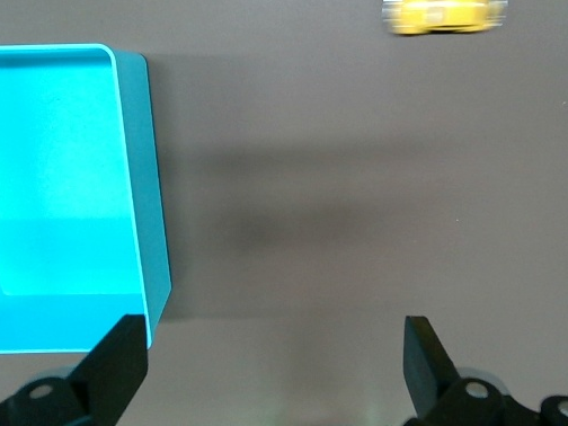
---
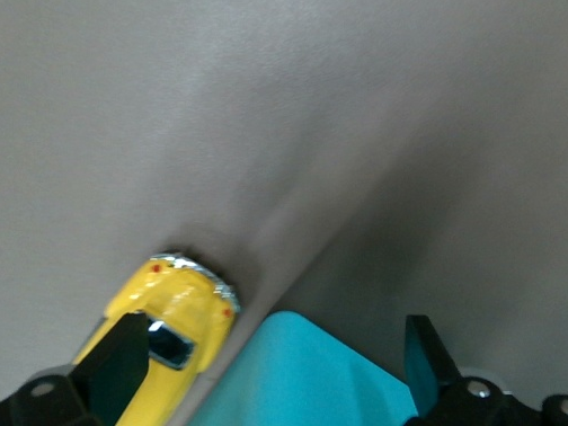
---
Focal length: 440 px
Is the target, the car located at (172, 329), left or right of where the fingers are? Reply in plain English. To reach the car located at (172, 329), the hand has to go left.
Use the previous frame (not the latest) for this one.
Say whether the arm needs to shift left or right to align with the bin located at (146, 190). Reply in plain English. The side of the gripper that the bin located at (146, 190) is on is the left.
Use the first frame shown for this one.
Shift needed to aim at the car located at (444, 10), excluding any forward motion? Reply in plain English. Getting the TCP in line with the car located at (444, 10) takes 16.0 centimeters right and 19.7 centimeters up.
